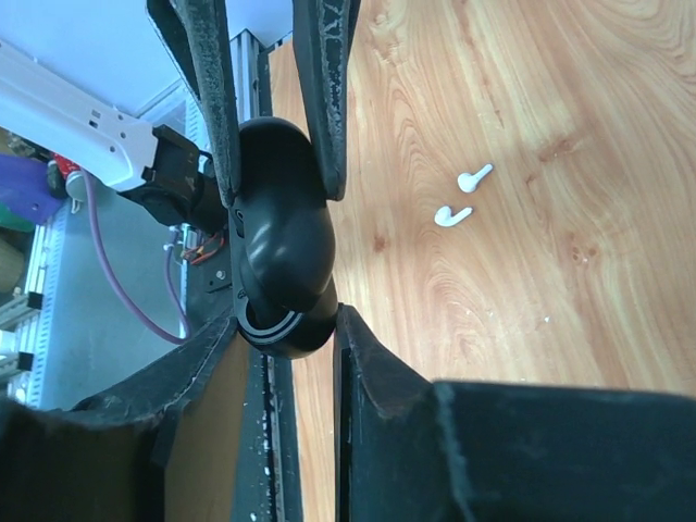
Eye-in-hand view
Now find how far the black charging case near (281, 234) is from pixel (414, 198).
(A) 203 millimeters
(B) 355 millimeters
B
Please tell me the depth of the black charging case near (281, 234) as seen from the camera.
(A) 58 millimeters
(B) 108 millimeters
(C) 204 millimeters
B
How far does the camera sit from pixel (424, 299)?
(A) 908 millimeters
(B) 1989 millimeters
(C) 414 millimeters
C
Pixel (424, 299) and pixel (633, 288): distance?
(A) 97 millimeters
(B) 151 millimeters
B
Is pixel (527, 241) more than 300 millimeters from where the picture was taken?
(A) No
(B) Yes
B
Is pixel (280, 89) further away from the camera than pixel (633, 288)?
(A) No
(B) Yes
B
